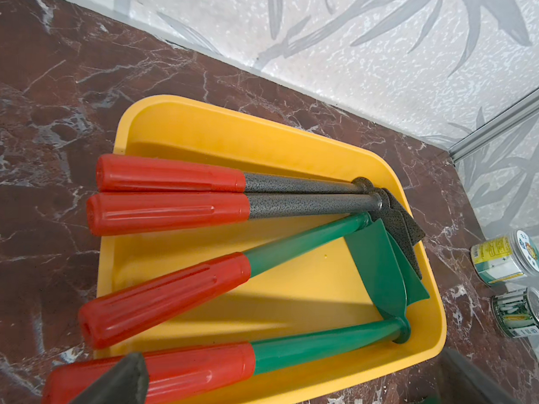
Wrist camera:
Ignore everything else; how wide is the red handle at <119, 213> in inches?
approx. 0.9 inches
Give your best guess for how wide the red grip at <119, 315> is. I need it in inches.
approx. 1.0 inches
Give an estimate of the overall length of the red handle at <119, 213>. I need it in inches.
approx. 4.4 inches
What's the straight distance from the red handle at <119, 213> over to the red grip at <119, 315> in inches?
approx. 2.2 inches
